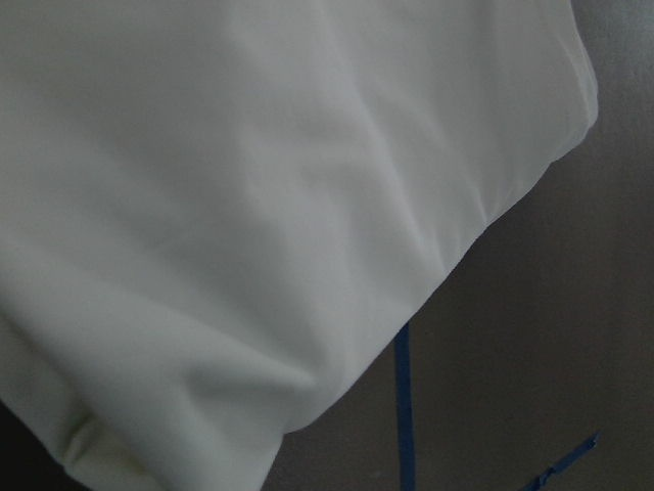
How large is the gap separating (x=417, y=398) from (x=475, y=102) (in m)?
0.165

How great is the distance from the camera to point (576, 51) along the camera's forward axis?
319 mm

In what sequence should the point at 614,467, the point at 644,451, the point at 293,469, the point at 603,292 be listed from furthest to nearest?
1. the point at 644,451
2. the point at 614,467
3. the point at 603,292
4. the point at 293,469

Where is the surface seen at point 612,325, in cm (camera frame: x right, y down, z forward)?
(24.1, 6.6, 40.1)

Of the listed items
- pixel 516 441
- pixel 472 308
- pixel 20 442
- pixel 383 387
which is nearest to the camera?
pixel 20 442

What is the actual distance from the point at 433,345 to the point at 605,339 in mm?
221

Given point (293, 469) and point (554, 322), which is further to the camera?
point (554, 322)

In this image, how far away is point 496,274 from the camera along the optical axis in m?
0.291

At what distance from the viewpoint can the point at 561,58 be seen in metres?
0.307

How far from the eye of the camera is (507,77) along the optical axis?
0.276m

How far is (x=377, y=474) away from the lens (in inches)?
9.38

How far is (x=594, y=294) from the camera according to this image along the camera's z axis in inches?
14.80

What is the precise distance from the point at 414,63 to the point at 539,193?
0.138 m

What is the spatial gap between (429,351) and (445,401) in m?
0.034

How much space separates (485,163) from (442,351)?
11.2cm

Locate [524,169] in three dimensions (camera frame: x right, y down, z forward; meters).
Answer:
(0.122, -0.049, 0.295)

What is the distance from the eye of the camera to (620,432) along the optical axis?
42.7 cm

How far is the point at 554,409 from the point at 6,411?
34.1 centimetres

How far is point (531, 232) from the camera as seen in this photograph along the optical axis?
31.3 cm

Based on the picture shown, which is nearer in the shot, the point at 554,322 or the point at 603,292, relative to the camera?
the point at 554,322

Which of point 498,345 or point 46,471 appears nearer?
point 46,471

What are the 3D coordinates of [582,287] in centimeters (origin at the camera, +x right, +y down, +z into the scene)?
(19.6, 3.0, 36.4)

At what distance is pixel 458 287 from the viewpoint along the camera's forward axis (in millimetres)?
269
